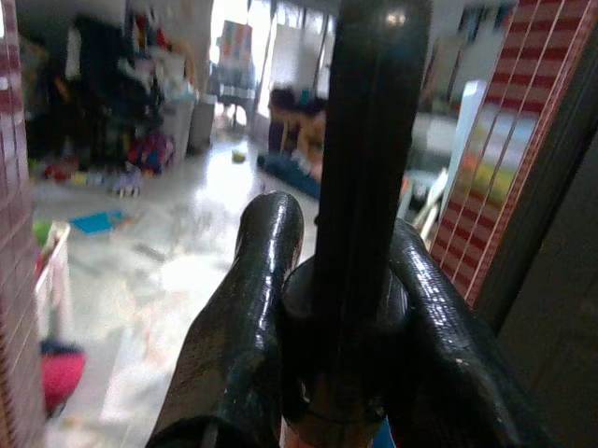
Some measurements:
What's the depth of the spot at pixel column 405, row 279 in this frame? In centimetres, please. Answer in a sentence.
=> The spot at pixel column 405, row 279 sits 7.1 cm from the camera.
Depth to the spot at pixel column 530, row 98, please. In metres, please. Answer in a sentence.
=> Relative to the camera, the spot at pixel column 530, row 98 sits at a depth of 0.730 m.
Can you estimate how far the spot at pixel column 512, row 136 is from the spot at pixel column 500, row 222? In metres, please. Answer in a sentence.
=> The distance of the spot at pixel column 500, row 222 from the spot at pixel column 512, row 136 is about 0.173 m.
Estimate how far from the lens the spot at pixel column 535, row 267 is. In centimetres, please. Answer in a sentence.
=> The range from the camera to the spot at pixel column 535, row 267 is 82.5 cm.
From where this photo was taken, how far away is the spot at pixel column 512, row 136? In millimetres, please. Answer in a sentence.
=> The spot at pixel column 512, row 136 appears at a camera distance of 758 mm.
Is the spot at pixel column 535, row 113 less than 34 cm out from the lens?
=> No.
